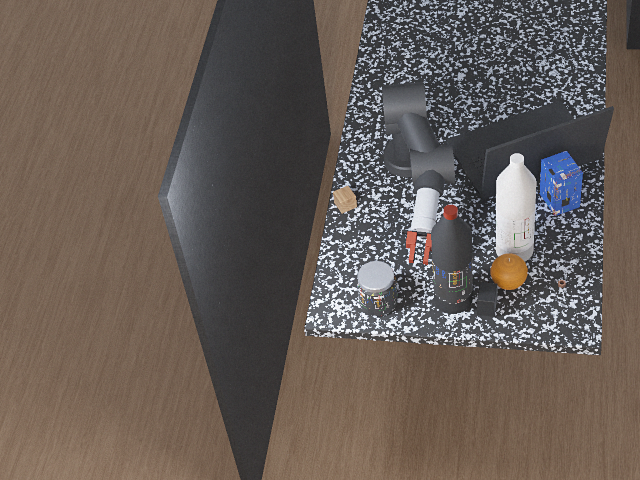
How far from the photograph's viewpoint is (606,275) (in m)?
4.06

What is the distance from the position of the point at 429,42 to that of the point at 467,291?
36.01 inches

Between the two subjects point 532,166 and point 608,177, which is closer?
point 532,166

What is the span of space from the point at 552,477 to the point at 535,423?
18.1cm

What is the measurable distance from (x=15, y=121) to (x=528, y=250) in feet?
8.07

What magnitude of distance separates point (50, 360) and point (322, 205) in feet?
3.40

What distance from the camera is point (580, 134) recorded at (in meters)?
3.06

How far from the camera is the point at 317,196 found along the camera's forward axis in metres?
4.38

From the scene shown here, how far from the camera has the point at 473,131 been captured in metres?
3.28

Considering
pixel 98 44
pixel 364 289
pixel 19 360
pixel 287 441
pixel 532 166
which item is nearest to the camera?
pixel 364 289

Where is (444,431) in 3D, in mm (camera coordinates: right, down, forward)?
(363, 558, 3760)

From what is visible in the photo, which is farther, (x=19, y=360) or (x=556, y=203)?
(x=19, y=360)

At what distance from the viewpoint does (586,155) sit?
3149mm

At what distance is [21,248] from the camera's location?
14.368 feet

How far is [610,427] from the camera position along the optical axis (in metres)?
3.71

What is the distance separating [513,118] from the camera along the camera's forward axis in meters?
3.29

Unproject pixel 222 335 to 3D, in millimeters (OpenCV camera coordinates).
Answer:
(-239, 234, 3165)

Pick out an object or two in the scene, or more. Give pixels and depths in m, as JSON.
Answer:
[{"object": "laptop", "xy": [533, 147], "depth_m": 3.024}, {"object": "bottle", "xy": [515, 209], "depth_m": 2.862}]
